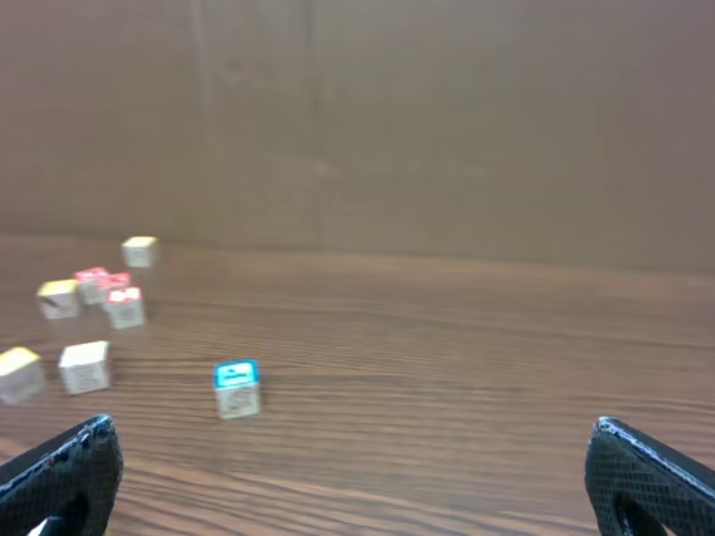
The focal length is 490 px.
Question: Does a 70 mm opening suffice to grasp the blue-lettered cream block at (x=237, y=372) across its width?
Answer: Yes

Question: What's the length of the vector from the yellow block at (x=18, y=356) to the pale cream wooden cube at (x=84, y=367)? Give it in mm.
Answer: Approximately 60 mm

